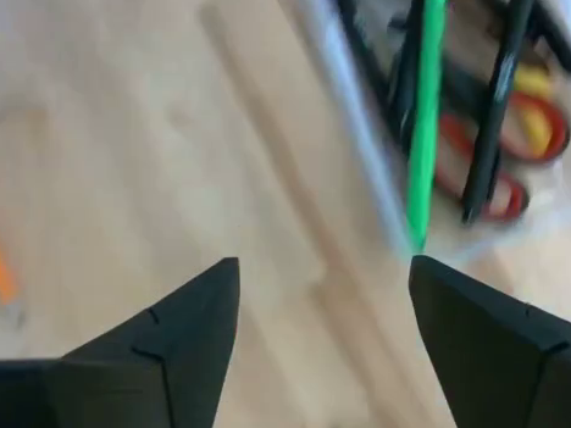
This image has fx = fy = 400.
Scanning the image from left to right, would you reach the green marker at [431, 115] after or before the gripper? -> after
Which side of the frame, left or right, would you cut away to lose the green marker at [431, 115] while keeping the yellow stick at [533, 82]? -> left
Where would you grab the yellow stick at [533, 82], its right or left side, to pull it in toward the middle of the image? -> left
